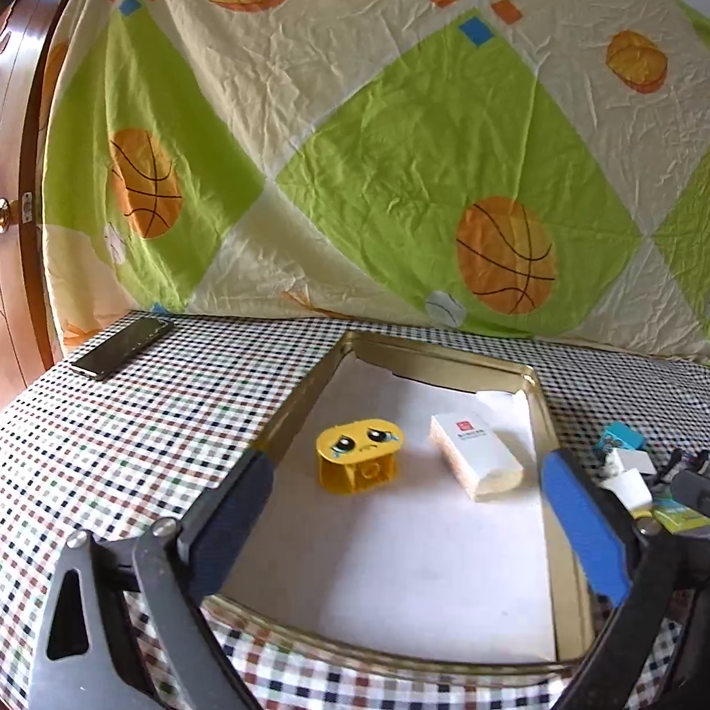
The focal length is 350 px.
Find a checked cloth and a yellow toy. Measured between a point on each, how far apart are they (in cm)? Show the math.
Checked cloth: pixel (113, 455), depth ≈ 20.6 cm
Yellow toy: pixel (356, 453), depth ≈ 22.1 cm
Difference across the image ≈ 20.9 cm
Depth difference = 22.1 - 20.6 = 1.5 cm
Distance = sqrt(difference across the image^2 + depth difference^2) = sqrt(20.9^2 + 1.5^2) = 21.0 cm
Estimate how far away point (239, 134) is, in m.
0.35
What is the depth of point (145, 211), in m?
0.35
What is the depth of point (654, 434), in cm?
33.5
